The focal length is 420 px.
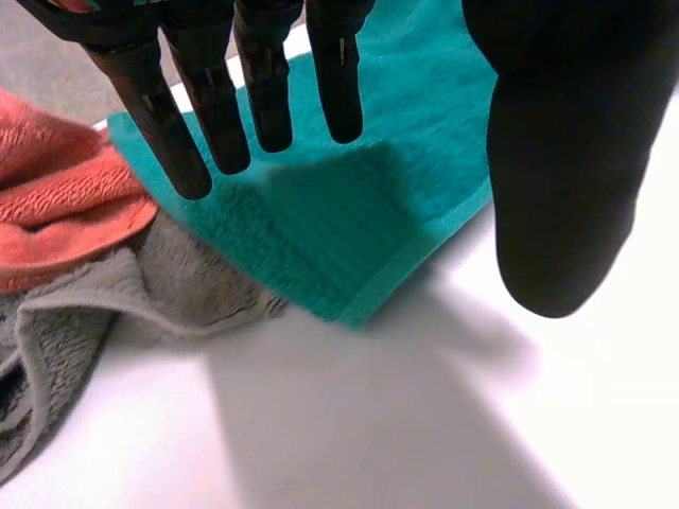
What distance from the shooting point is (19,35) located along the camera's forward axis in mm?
547

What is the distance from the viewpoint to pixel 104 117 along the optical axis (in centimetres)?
62.9

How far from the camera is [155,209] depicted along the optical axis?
9.06 inches

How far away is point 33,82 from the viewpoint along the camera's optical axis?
575 millimetres

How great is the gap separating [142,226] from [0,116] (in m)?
0.088

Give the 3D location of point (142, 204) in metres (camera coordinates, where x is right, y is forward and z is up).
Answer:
(-0.112, 0.235, 0.031)

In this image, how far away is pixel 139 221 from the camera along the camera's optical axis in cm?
22.6

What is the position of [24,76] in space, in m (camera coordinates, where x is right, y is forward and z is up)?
(-0.435, 0.569, 0.250)

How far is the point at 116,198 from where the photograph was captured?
0.233 m

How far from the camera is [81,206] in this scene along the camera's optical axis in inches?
8.73

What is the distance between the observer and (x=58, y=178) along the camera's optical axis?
22.5 cm

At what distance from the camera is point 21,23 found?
542mm

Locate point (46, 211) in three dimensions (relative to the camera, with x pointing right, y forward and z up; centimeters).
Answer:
(-15.4, 21.6, 2.4)
